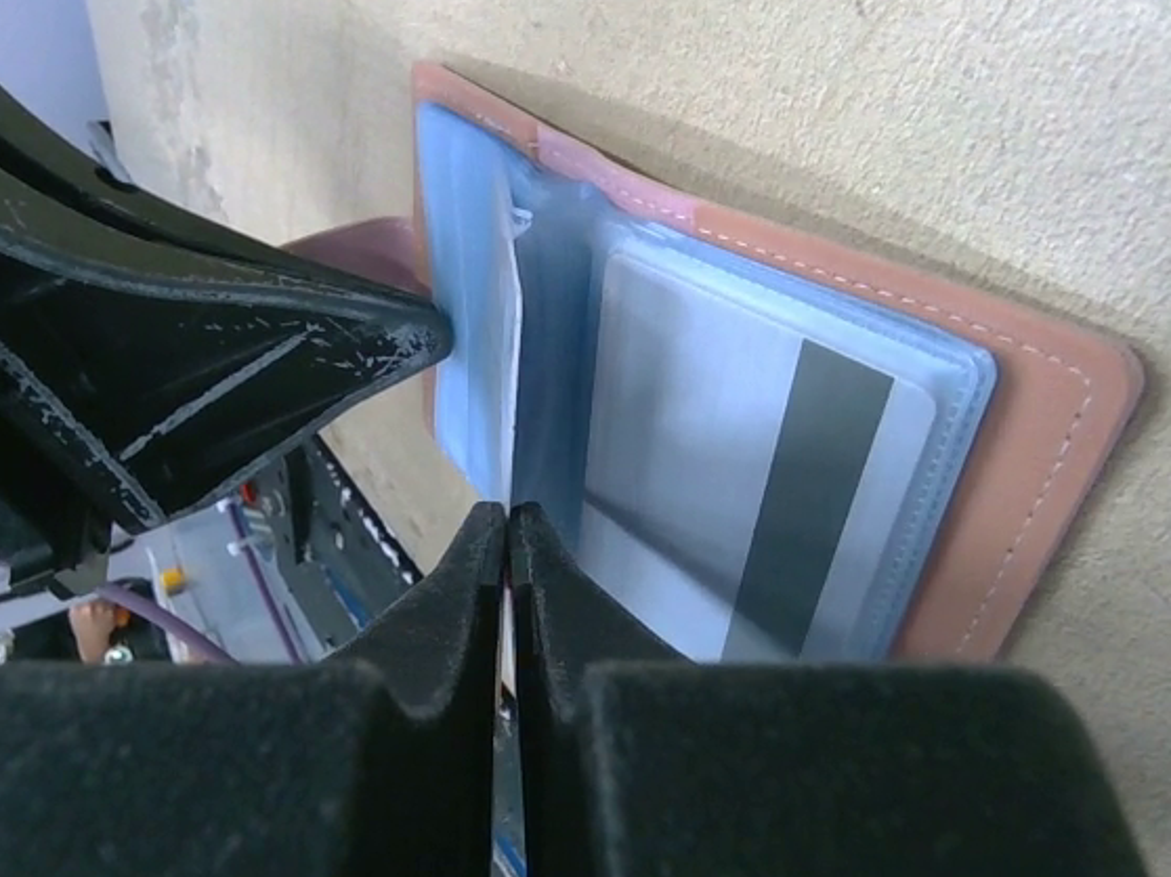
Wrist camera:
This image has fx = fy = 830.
Estimate the dark strip at (838, 395)'s real width, not how big it looks in the image.
=> 13mm.
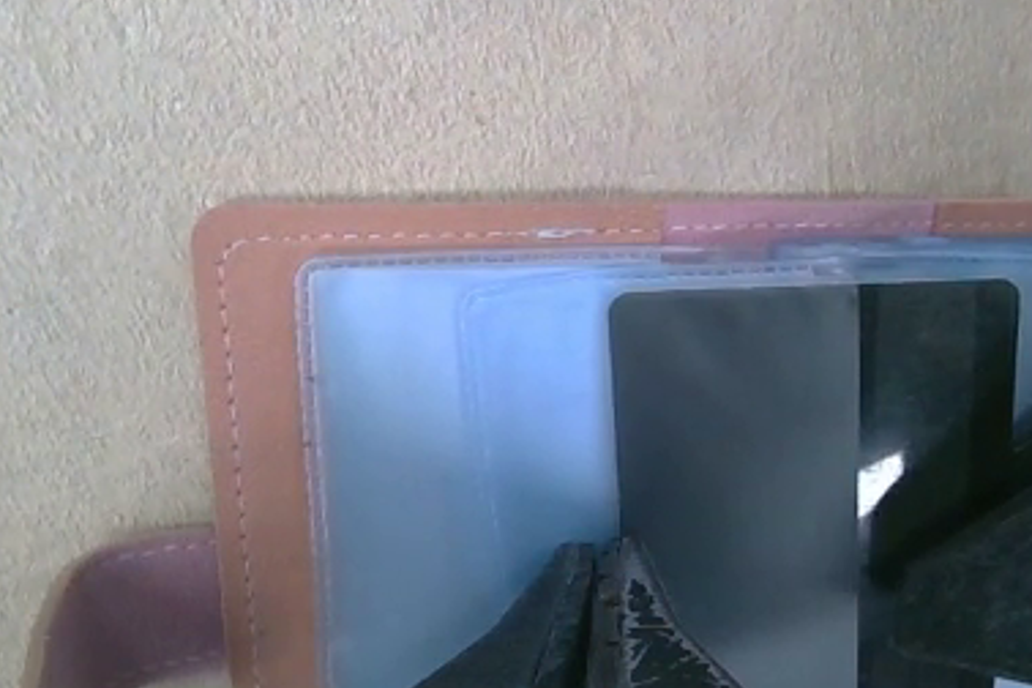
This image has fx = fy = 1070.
Estimate the strap at (129, 621)'s real width, not how big it looks in the image.
(1) 53mm
(2) 18mm
(3) 31mm
(4) 91mm
=> (2) 18mm
